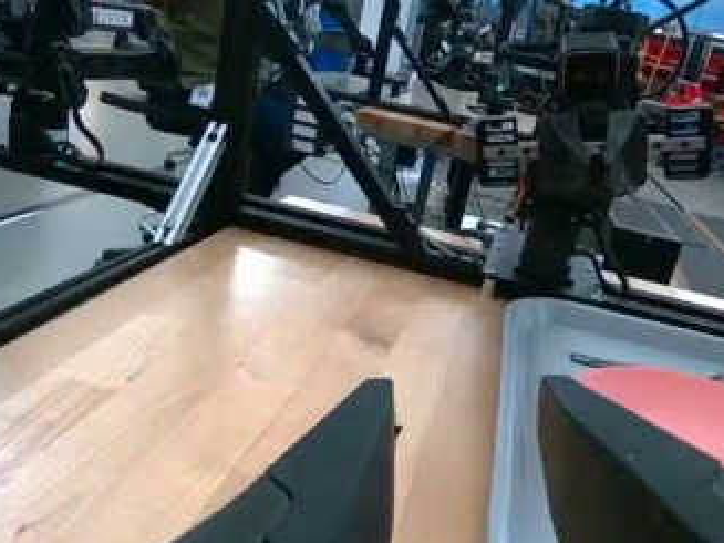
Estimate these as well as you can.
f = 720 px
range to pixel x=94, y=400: 43.5 cm
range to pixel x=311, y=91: 76.9 cm
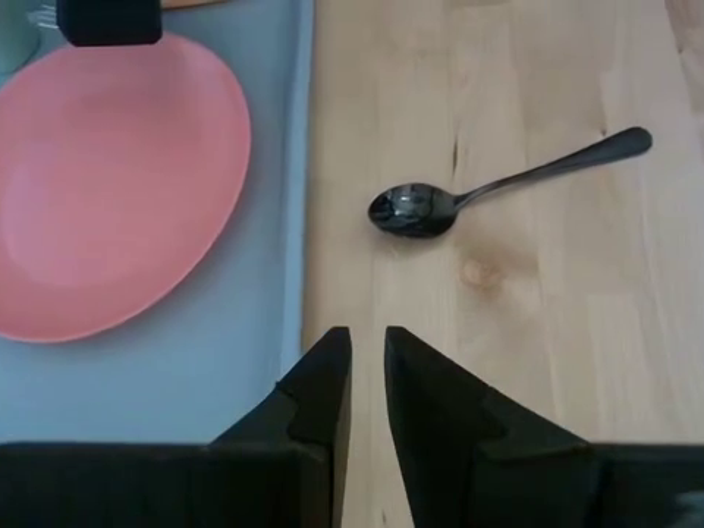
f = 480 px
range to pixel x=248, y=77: 36.2 cm
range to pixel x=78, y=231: 32.9 cm
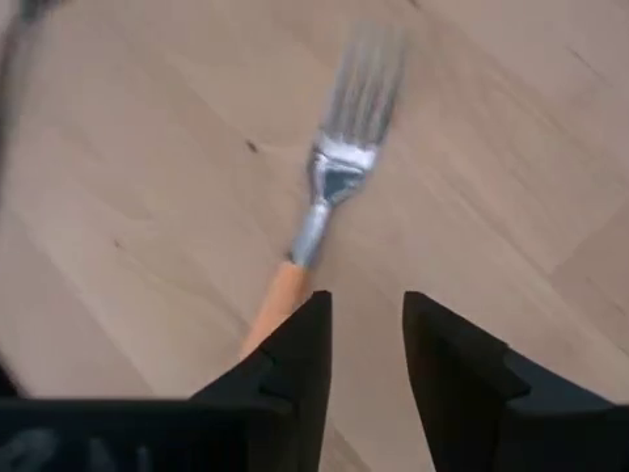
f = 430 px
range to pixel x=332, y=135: 16.4 cm
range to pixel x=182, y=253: 17.2 cm
